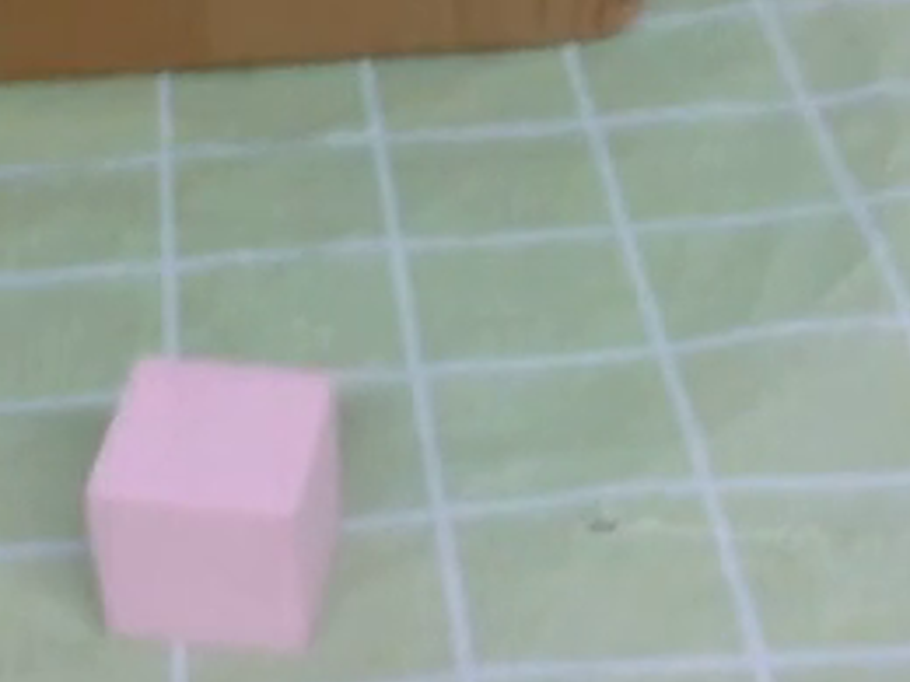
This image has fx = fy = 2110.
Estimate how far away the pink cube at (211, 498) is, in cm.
36.7
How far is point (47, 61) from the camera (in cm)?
51.2
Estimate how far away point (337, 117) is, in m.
0.50
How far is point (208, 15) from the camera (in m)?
0.51
